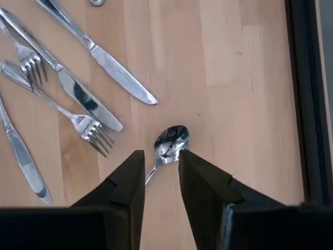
[request] Can you confirm the jaws are lined up with the spoon at (169, 143) to within 1 inch?
(A) Yes
(B) No
[reply] B
[request] Please estimate how far the spoon at (169, 143) lies ahead of the gripper tips along its pointing axis.
(A) 12.1 inches
(B) 5.6 inches
[reply] B
